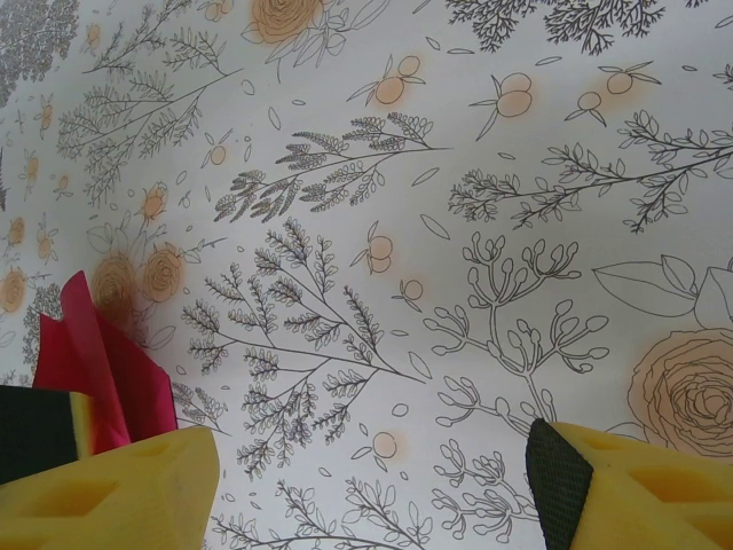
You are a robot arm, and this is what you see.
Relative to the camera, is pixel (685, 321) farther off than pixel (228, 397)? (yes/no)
No
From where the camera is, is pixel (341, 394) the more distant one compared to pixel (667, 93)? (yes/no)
Yes
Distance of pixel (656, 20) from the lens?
129 mm
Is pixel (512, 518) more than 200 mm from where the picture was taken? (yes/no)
No
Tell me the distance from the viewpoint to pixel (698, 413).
115 mm
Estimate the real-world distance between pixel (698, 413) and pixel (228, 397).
166 mm
